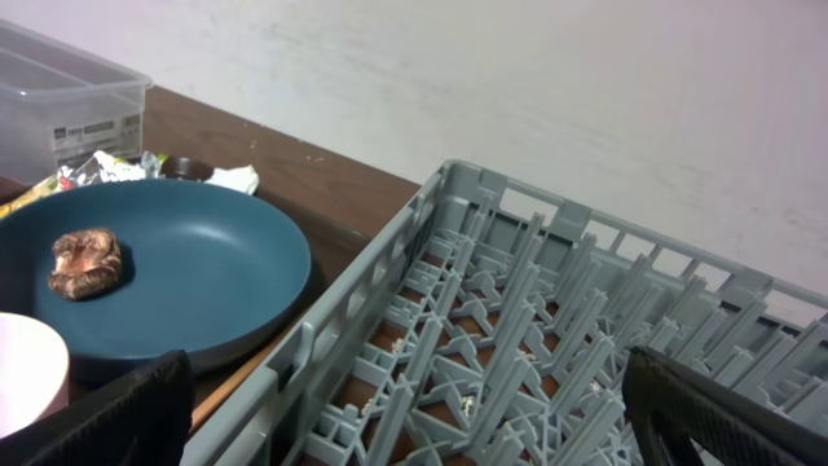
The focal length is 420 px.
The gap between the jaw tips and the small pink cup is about 171 mm.
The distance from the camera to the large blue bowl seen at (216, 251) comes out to 366 mm.
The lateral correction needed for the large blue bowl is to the left.
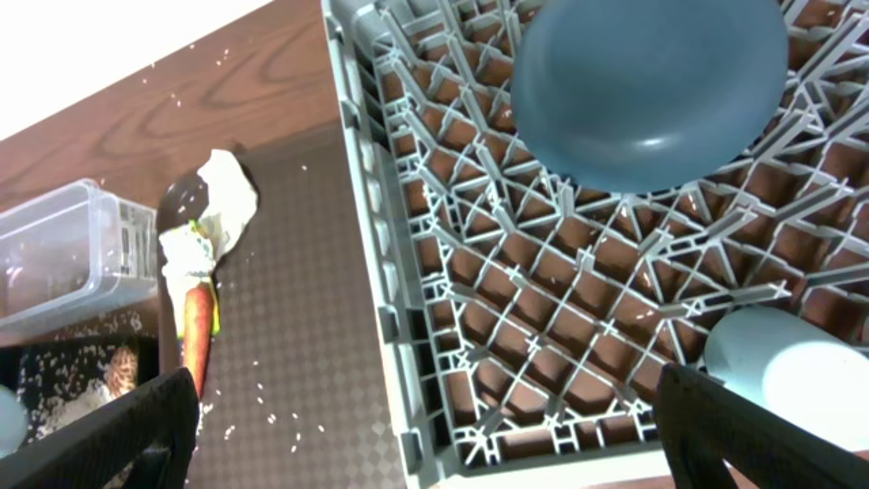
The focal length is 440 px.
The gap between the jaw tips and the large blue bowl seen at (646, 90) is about 291 mm.
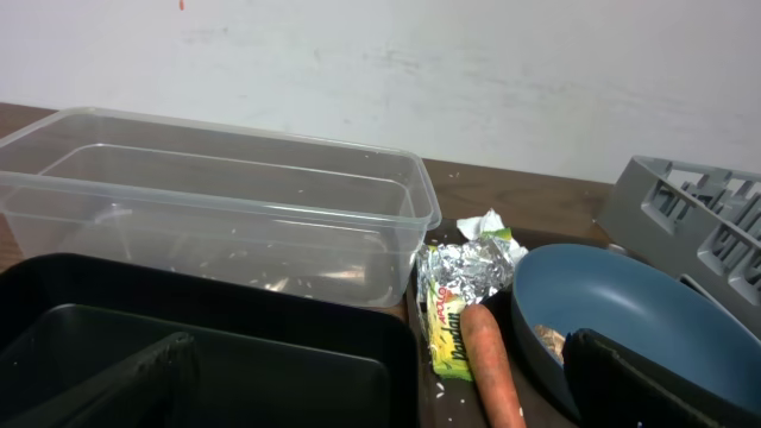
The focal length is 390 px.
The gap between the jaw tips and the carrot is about 218 mm.
